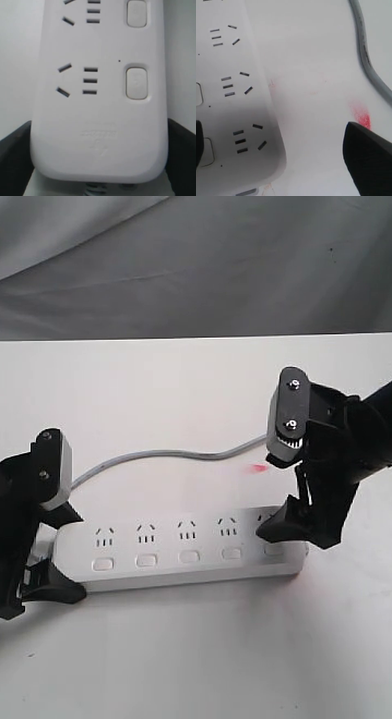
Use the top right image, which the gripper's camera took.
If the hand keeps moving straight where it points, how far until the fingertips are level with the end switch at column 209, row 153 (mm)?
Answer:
10
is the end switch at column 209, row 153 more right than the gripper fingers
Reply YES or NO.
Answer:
NO
